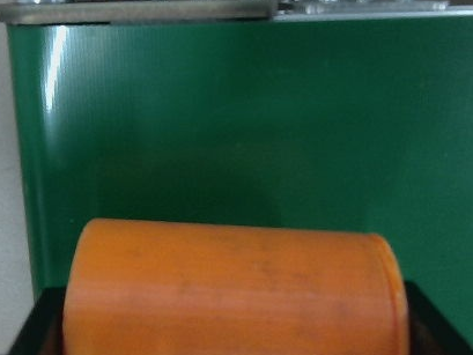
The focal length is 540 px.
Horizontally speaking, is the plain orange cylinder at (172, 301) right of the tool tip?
no
